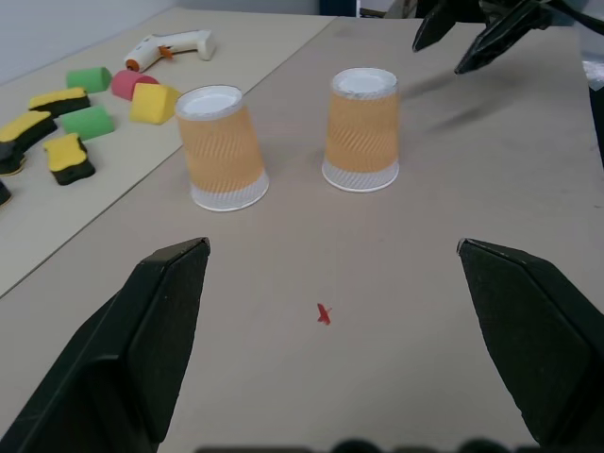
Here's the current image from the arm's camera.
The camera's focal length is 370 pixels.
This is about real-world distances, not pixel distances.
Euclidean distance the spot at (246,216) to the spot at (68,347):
25.4 cm.
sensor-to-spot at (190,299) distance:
8.7 cm.
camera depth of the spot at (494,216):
28.8 cm.
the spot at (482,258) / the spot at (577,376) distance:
3.5 cm.
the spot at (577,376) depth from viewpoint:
6.1 cm.
